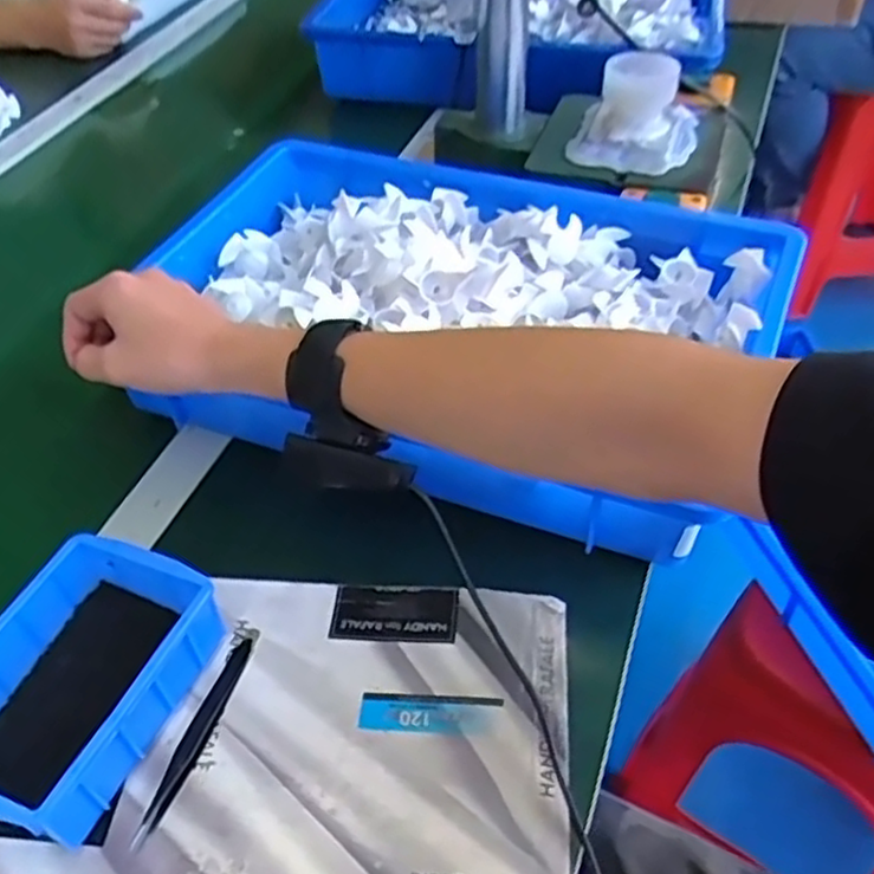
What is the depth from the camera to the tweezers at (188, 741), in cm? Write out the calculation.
Edge pixels: (251, 629), (139, 847)
True size across the view ≈ 12.8 cm
Size in the image = √((251 - 139)² + (847 - 629)²) = 245 px
Focal length ≈ 830 px
Depth = focal length × true size / size in the image = 830 × 12.8 / 245 = 43.4 cm
